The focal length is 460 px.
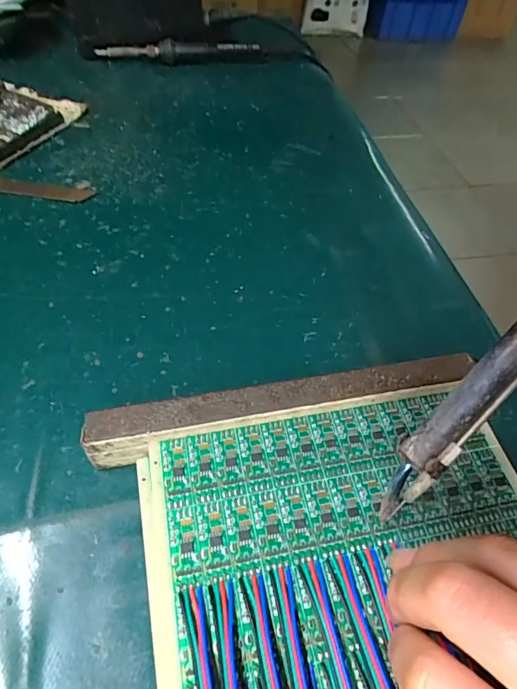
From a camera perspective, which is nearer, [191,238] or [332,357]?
[332,357]

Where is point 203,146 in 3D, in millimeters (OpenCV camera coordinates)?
(-50, -182, 417)

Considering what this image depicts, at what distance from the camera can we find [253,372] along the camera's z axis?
10.41 inches

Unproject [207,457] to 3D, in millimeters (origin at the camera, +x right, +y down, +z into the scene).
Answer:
(-23, 52, 210)

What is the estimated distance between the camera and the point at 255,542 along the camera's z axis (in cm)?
18.9

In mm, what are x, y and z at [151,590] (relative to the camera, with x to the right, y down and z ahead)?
(-42, 96, 178)

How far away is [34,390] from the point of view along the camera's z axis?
24.9cm

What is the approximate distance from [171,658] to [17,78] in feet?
1.866

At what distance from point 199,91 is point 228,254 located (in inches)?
10.44

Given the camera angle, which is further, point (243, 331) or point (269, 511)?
point (243, 331)

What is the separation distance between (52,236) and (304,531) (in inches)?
10.57

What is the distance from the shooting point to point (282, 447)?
214mm

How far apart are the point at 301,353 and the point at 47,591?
172mm

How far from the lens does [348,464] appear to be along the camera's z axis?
0.211 m

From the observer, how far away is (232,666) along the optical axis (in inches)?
6.44

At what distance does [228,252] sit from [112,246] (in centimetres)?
8.3

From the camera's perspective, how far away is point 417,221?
0.366 metres

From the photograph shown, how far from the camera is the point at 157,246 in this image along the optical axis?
32.9 centimetres

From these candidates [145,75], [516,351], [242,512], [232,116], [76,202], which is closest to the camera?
[516,351]

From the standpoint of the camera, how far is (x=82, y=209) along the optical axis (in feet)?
1.152

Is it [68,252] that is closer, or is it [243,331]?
[243,331]

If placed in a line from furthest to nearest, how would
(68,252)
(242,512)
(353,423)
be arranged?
(68,252) → (353,423) → (242,512)

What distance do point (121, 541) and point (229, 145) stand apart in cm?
35.3
